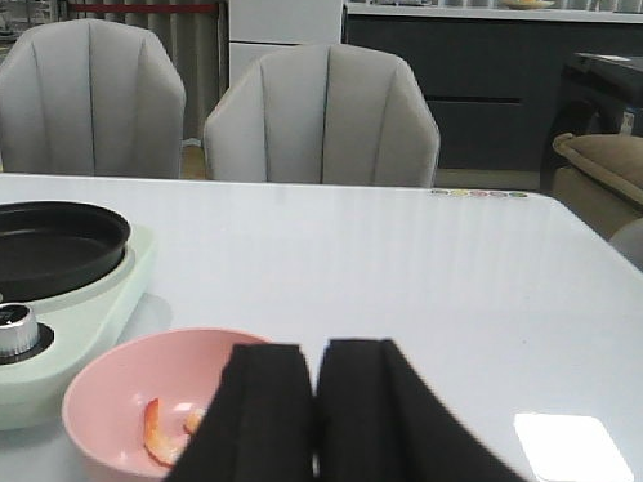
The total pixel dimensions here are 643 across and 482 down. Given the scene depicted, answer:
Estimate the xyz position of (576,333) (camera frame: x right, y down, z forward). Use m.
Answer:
(0.216, 0.078, 0.554)

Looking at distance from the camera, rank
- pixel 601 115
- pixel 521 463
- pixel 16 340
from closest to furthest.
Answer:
1. pixel 16 340
2. pixel 521 463
3. pixel 601 115

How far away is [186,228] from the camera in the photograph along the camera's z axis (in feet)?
2.410

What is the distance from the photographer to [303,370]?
0.102 meters

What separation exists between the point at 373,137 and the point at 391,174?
0.092m

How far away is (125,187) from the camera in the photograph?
868 millimetres

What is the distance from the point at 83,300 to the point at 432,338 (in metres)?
0.276

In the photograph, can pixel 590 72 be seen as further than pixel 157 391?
Yes

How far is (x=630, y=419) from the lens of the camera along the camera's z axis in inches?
17.61

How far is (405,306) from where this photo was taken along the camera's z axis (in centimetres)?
58.4

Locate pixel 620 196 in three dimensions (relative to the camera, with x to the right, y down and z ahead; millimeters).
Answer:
(654, -99, 1423)

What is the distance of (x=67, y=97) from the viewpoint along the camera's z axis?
170.5 cm

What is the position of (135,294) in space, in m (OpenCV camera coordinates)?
(-0.143, 0.041, 0.488)

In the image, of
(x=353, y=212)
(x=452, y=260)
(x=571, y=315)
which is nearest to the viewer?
(x=571, y=315)

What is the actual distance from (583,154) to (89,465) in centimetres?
154.4

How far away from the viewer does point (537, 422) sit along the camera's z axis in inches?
17.28

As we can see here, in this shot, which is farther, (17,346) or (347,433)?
(17,346)

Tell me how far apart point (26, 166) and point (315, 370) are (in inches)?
56.80

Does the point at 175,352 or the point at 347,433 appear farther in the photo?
the point at 175,352

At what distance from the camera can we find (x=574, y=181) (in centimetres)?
162.8

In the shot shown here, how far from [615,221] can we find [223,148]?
876 millimetres

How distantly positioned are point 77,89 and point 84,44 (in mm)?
127

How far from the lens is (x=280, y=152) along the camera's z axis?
1.356m
